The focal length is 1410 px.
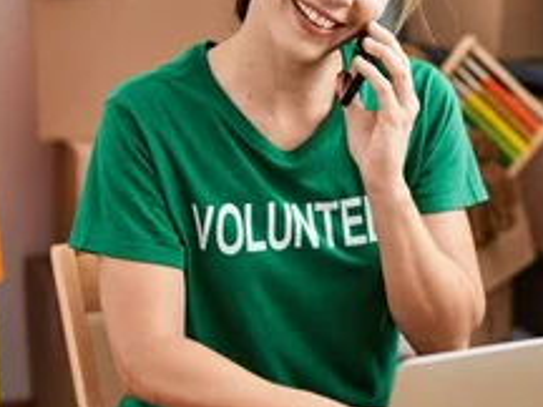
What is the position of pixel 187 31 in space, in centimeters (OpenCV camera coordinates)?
(-21, -43, 351)

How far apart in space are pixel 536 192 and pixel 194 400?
6.74 ft

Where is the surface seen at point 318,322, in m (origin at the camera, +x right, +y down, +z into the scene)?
(0.06, 0.15, 1.72)

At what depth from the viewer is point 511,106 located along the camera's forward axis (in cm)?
334

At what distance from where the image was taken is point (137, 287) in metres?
1.57

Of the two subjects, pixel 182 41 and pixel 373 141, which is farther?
pixel 182 41

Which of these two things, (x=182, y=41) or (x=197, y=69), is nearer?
(x=197, y=69)

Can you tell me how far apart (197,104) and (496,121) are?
178 centimetres

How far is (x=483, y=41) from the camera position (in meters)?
3.53

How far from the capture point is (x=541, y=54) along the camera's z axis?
3549 mm

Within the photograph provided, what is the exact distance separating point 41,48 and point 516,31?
3.83ft

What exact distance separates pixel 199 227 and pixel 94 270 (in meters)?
0.26

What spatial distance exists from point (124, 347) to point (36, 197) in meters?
2.27

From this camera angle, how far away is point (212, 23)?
3533 mm

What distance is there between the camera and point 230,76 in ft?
5.61

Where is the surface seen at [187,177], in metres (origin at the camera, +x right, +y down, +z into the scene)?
(-0.10, -0.03, 1.65)

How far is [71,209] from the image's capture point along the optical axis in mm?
3507

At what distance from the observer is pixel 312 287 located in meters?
1.71

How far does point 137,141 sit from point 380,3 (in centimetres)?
33

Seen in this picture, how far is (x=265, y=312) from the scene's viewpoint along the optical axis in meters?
1.69
